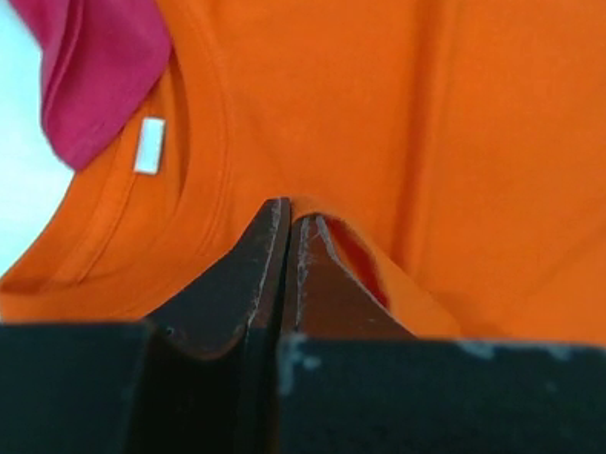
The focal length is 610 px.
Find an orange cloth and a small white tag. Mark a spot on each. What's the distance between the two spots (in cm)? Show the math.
Orange cloth: at (497, 48), depth ~ 33.0 cm
Small white tag: at (154, 128), depth ~ 28.5 cm
Offset across the image ~ 18.2 cm
Depth offset = 33.0 - 28.5 = 4.5 cm
Total distance = sqrt(offset across the image**2 + depth offset**2) = sqrt(18.2**2 + 4.5**2) = 18.7 cm
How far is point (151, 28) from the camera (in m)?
0.27
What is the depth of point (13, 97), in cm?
28.0
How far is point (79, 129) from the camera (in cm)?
27.4
